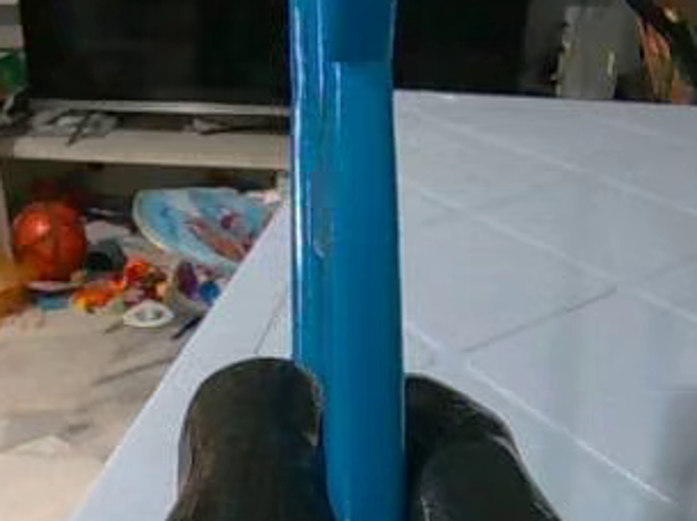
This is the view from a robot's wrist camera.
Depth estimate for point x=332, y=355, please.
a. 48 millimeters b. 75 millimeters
b

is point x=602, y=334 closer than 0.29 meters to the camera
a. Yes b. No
b

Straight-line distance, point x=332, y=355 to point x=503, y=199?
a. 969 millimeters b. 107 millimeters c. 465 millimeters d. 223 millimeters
c

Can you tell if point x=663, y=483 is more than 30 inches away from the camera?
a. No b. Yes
a

